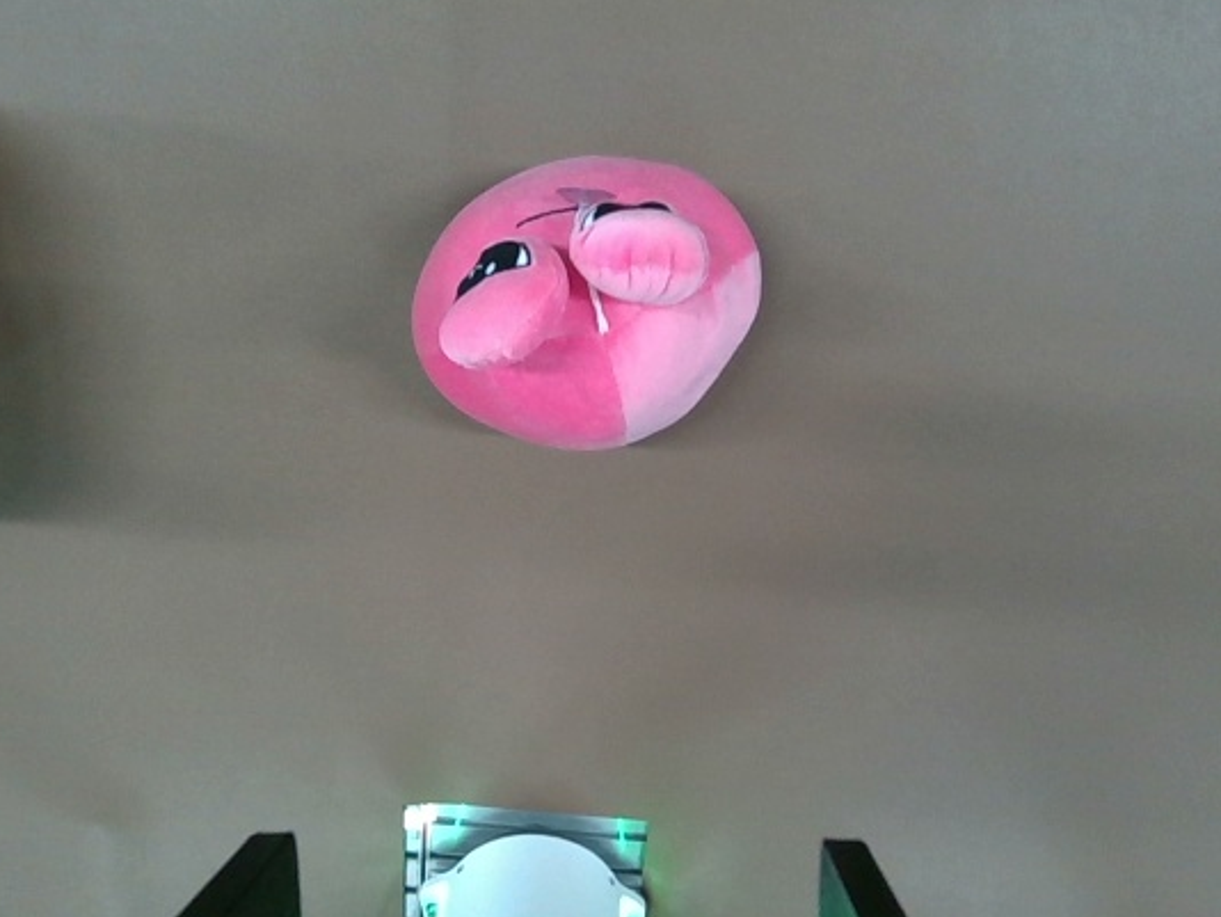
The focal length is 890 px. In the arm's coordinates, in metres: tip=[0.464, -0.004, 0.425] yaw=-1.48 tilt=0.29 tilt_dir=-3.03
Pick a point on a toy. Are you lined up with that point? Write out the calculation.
Toy: at (588, 293)
Going straight down, the gripper lands at: (593, 422)
Gap right in the picture ≈ 0.000 m
Gap up in the picture ≈ 0.064 m
Picture right, in the arm's axes = (cos(yaw), sin(yaw)) = (cos(-1.48), sin(-1.48)) = (0.091, -0.996)
Picture up, in the arm's axes = (-sin(yaw), cos(yaw)) = (0.996, 0.091)
Move = gap right × picture right + gap up × picture up = 0.000 × (0.091, -0.996) + 0.064 × (0.996, 0.091) = (0.064, 0.006) m
Goal = tip + move = (0.464, -0.004) + (0.064, 0.006) = (0.528, 0.002) m
Distance to move = √(0.064² + 0.006²) = 0.064 m
Lined up (within 0.02 m)? 0.064 ≥ 0.02, so no
